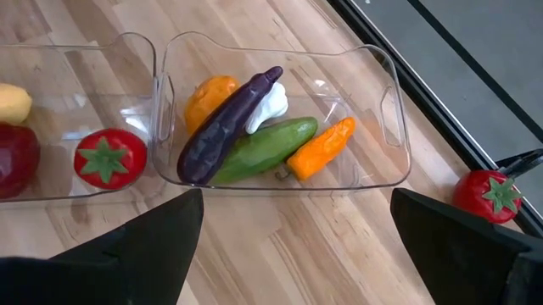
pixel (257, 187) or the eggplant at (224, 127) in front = the eggplant at (224, 127)
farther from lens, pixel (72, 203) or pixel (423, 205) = pixel (72, 203)
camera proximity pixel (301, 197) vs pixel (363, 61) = pixel (301, 197)
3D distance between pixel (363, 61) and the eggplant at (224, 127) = 277 mm
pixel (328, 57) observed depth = 439 mm
